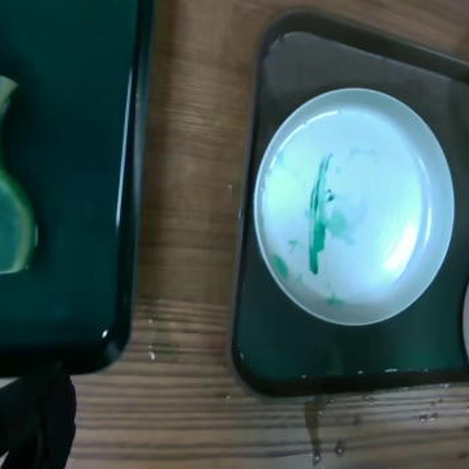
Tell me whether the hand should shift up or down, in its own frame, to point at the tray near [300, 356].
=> down
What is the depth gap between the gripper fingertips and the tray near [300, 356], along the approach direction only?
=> 8 inches
